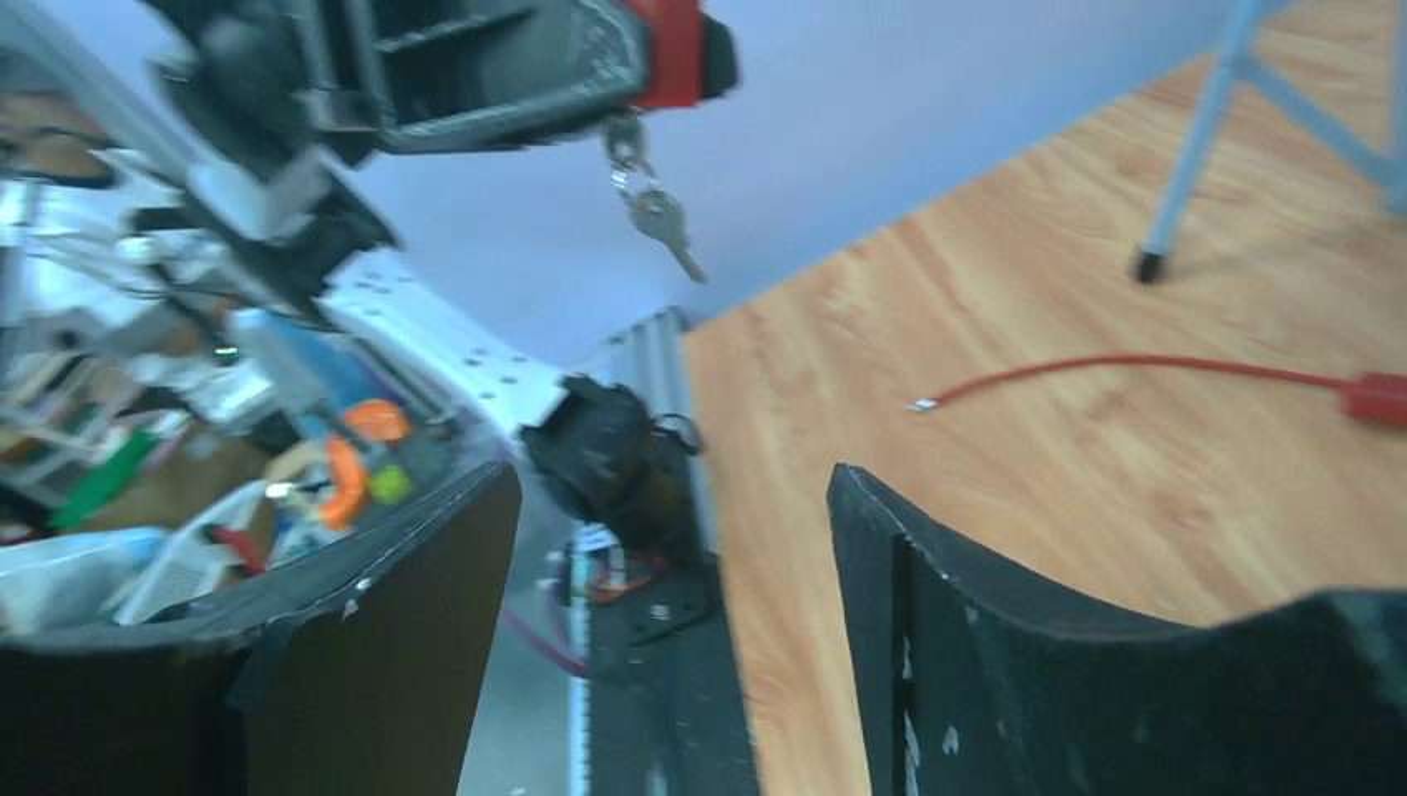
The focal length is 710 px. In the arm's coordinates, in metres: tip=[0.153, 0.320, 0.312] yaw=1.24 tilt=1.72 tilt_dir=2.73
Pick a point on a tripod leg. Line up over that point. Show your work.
Tripod leg: at (1238, 53)
Spot straight below the gripper: below the picture
Gap right in the picture ≈ 0.264 m
Gap up in the picture ≈ 0.314 m
Picture right, in the arm's axes = (cos(yaw), sin(yaw)) = (cos(1.24), sin(1.24)) = (0.325, 0.946)
Picture up, in the arm's axes = (-sin(yaw), cos(yaw)) = (-0.946, 0.325)
Move = gap right * picture right + gap up * picture up = 0.264 * (0.325, 0.946) + 0.314 * (-0.946, 0.325) = (-0.211, 0.352) m
Target = tip + move = (0.153, 0.320) + (-0.211, 0.352) = (-0.058, 0.672) m
Length of the move = sqrt((-0.211)^2 + 0.352^2) = 0.410 m
Lined up already (within 0.02 m)? 0.410 >= 0.02, so no
